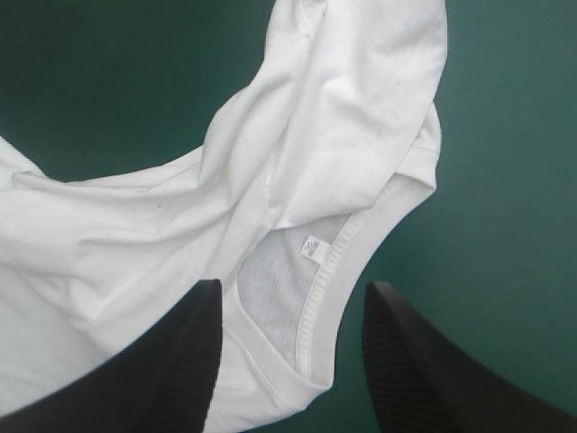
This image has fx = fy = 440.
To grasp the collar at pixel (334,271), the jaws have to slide right.
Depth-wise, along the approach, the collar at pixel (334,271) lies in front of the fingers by 0.154 m.
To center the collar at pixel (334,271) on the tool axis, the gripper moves 0.029 m right and 0.077 m down.
